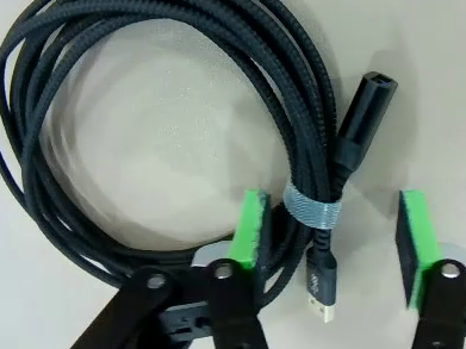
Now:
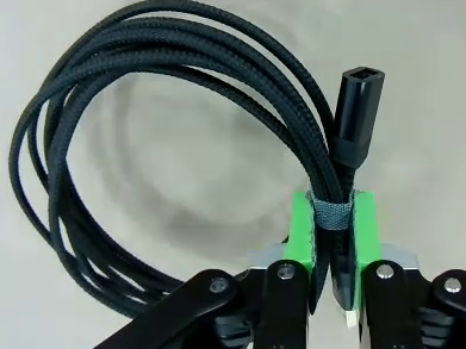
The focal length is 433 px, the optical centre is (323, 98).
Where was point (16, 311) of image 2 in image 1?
out of view
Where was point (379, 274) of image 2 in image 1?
on the gripper
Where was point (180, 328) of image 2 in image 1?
on the gripper
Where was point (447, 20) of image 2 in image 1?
out of view
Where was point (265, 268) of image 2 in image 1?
on the gripper
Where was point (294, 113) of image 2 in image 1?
moved
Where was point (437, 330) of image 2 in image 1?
on the gripper
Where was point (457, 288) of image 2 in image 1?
on the gripper
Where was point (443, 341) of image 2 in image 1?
on the gripper
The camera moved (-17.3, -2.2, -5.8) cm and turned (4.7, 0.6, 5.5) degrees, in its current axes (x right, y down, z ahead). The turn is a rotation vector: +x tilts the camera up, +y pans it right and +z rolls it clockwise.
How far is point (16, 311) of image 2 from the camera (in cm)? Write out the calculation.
Match in image 1: out of view, so can't triangulate
Depth ≈ 21.6 cm
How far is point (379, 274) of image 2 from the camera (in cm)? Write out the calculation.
Match in image 1: it moves with the camera, so can't triangulate
Depth ≈ 9.7 cm
